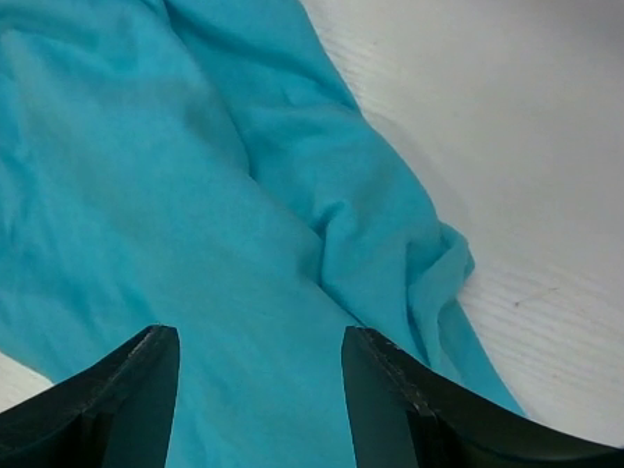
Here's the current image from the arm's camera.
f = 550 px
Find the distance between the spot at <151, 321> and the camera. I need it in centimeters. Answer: About 25.3 cm
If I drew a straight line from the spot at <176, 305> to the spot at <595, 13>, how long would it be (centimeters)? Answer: About 23.0 cm
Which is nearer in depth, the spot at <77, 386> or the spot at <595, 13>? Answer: The spot at <77, 386>
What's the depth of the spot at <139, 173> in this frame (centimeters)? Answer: About 24.2 cm
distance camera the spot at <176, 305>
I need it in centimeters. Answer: About 24.9 cm
